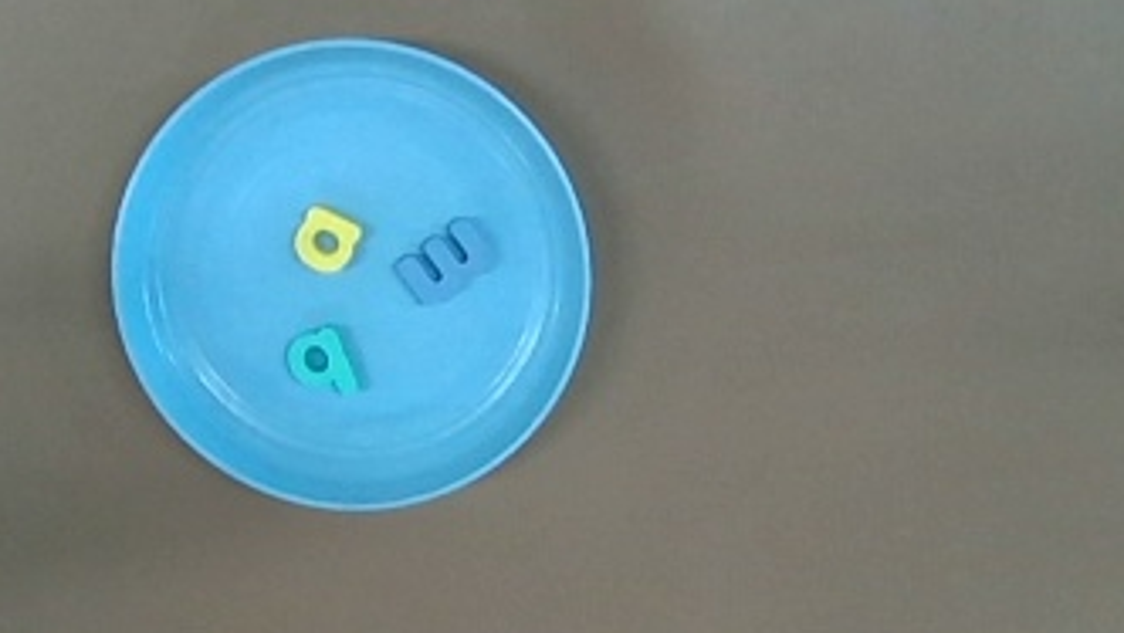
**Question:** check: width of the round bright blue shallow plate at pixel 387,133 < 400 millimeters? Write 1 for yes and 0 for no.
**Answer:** 1

